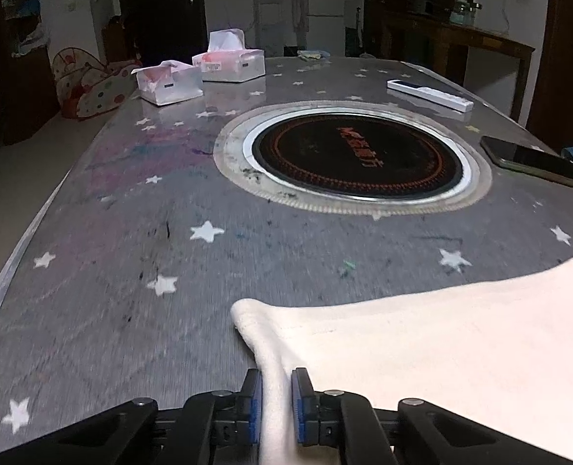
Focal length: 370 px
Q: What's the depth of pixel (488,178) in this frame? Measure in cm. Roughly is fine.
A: 35 centimeters from the camera.
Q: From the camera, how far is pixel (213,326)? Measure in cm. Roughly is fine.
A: It's about 20 centimeters away.
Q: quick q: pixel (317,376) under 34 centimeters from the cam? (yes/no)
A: Yes.
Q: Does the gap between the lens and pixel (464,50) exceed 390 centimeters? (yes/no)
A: No.
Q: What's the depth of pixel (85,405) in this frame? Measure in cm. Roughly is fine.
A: 15 centimeters.
